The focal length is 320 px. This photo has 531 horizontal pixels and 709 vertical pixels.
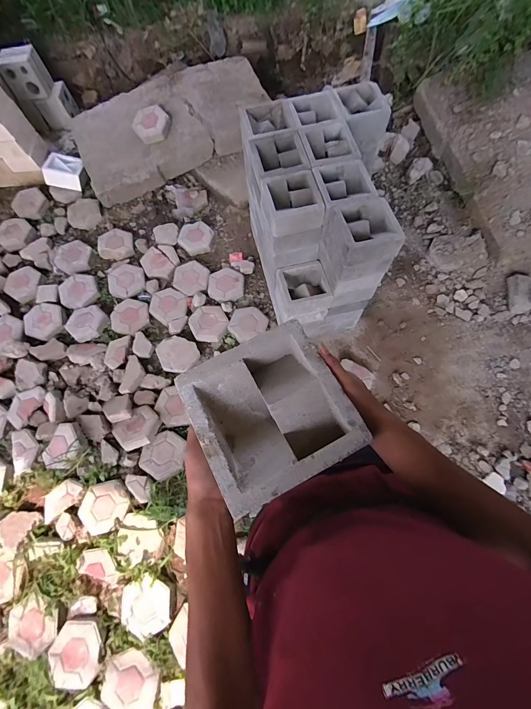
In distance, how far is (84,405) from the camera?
1534mm

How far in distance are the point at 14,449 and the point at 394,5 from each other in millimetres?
3102

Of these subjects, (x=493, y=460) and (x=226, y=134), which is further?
(x=226, y=134)

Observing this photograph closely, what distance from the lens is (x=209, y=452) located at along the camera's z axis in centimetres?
40.1

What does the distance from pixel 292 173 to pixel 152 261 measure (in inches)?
39.81

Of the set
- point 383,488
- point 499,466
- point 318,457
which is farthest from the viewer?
point 499,466

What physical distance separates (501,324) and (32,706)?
2.574 meters

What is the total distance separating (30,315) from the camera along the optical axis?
5.733 ft

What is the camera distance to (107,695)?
111.1cm

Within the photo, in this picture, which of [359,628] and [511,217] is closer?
[359,628]

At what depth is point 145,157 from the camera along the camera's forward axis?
1.886 metres

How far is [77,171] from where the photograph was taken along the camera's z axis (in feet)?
6.568

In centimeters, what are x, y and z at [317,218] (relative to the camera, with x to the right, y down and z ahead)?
(19.2, -50.5, 118.6)

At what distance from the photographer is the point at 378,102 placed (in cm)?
133.0

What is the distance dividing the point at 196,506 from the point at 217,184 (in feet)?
6.684

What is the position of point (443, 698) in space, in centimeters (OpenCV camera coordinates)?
(9.6, 18.5, 17.1)

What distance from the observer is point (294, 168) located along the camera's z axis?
1.211 m

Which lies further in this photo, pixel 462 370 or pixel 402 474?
pixel 462 370

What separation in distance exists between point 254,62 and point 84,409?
8.191 feet

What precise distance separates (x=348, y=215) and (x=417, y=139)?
1351mm

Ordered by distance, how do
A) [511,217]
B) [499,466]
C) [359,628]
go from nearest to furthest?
1. [359,628]
2. [499,466]
3. [511,217]

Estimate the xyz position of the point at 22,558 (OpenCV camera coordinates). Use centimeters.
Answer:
(-97.1, 81.5, 127.6)

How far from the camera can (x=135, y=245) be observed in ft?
6.274
